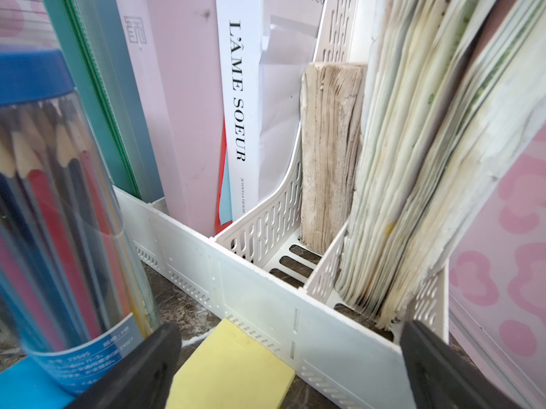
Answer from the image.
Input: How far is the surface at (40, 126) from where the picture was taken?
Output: 94 mm.
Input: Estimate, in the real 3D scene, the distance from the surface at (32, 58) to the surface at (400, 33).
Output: 164 mm.
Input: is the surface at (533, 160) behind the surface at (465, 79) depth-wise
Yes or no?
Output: Yes.
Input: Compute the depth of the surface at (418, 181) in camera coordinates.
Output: 141 mm.
